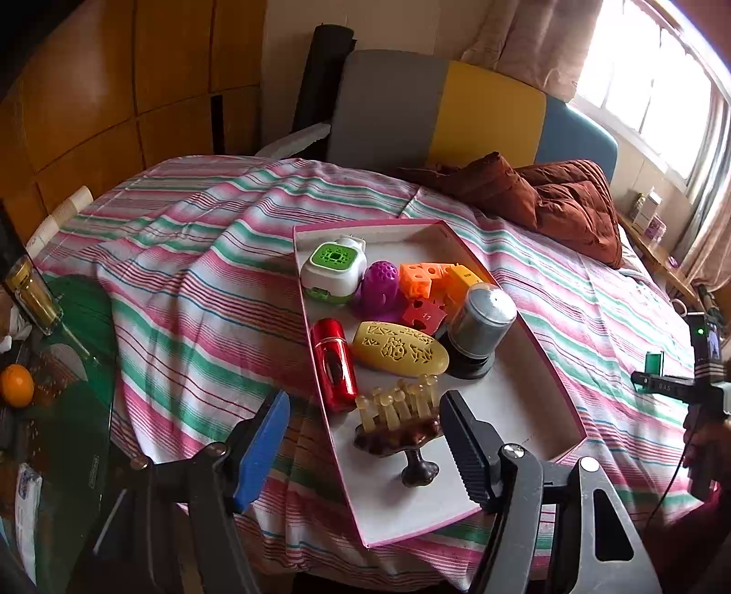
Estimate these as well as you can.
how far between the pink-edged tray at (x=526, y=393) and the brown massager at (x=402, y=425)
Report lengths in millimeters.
143 millimeters
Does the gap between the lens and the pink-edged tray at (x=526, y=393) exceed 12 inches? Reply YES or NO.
NO
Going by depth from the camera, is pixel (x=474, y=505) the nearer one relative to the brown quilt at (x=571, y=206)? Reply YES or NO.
YES
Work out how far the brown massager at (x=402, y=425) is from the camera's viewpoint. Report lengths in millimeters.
139 millimeters
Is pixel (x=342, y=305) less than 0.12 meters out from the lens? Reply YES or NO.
NO
